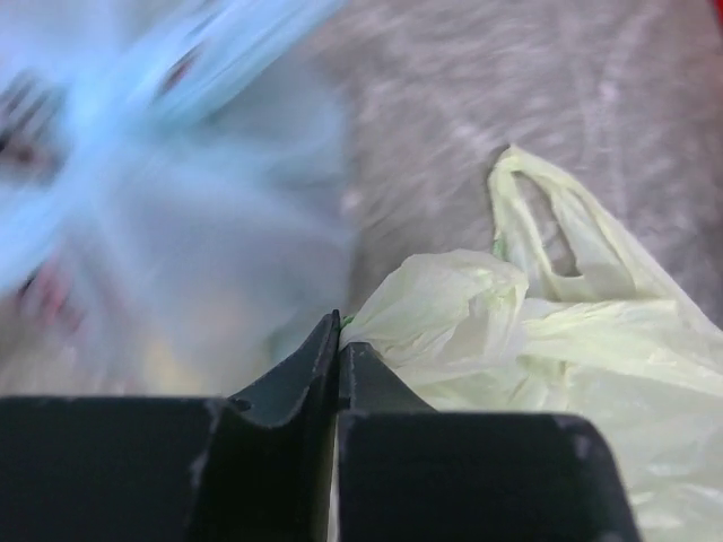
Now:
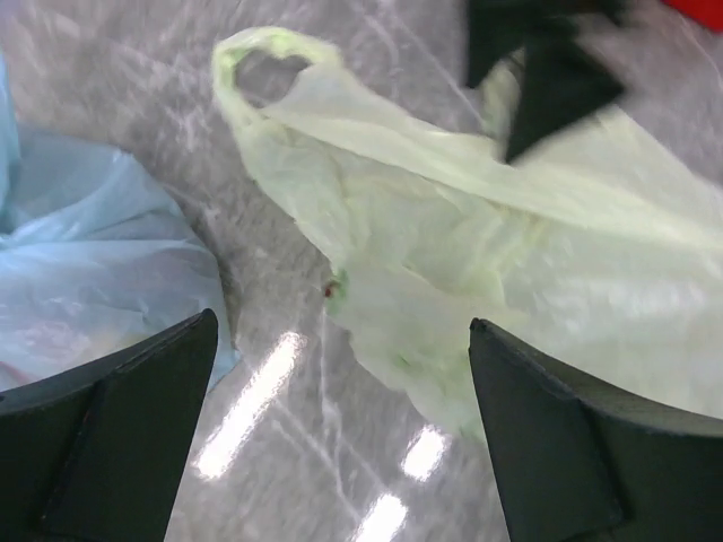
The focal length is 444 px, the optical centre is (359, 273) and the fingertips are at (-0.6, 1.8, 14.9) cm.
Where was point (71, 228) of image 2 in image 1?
[273, 175]
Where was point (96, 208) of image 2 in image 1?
[301, 163]
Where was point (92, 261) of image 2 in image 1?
[271, 218]
